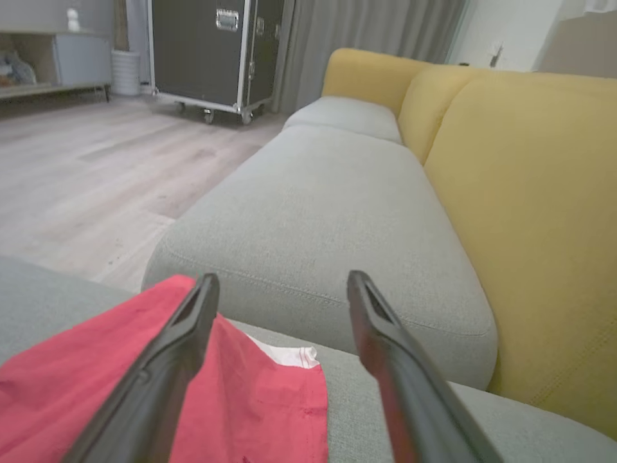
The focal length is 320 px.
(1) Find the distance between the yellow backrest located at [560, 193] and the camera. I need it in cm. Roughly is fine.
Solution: 49 cm.
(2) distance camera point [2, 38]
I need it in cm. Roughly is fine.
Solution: 184 cm.
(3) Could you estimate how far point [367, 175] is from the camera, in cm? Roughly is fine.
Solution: 84 cm.
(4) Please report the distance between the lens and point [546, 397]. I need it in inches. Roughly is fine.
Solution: 16 in.
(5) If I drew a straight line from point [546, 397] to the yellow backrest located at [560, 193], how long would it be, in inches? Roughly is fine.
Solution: 11 in.
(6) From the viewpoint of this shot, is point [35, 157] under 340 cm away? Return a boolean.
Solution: True
